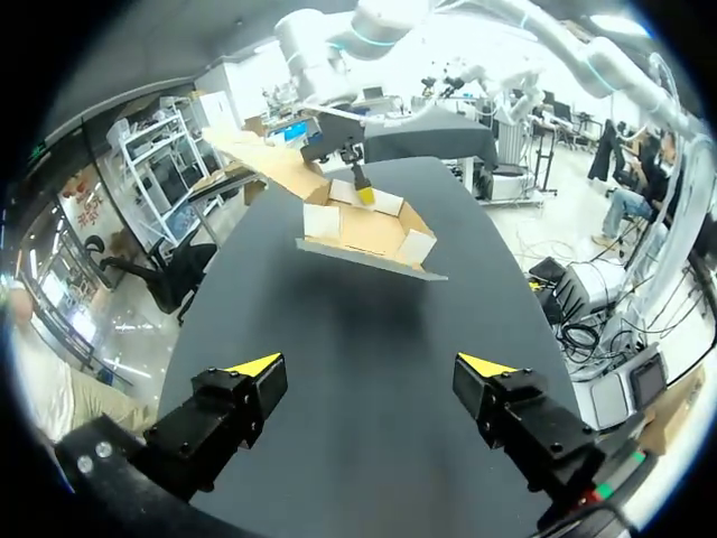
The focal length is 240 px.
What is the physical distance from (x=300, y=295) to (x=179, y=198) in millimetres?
2941

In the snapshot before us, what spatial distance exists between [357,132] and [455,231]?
0.26 meters

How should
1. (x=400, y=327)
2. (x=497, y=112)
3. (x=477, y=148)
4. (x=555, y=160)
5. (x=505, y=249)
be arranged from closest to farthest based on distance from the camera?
(x=400, y=327)
(x=505, y=249)
(x=477, y=148)
(x=497, y=112)
(x=555, y=160)

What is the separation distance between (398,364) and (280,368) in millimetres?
216

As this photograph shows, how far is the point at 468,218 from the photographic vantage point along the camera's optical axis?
0.47m

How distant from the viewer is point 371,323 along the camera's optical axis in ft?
1.12

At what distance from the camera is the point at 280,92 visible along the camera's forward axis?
322.9cm

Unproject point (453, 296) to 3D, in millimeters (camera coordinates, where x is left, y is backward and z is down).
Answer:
(-129, -346, 29)

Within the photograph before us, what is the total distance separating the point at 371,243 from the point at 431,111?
1761mm

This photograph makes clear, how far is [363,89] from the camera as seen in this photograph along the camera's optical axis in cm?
325.3

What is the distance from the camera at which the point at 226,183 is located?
1.26 m

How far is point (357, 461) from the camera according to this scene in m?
0.21

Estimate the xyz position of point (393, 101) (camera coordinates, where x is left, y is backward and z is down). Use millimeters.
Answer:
(-421, -3198, -3006)

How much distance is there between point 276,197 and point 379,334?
0.65 m

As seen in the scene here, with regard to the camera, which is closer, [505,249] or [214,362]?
[214,362]

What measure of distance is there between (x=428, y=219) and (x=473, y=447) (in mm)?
433

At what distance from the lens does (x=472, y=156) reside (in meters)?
1.14

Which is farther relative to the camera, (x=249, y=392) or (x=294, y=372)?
(x=294, y=372)

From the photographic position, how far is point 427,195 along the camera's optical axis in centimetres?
55.8

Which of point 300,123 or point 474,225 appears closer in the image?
point 474,225

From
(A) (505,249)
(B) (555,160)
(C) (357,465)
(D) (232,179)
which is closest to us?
(C) (357,465)

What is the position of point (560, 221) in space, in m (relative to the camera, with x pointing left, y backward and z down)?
(-1.623, -1.470, -0.475)

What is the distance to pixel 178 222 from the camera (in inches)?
82.79
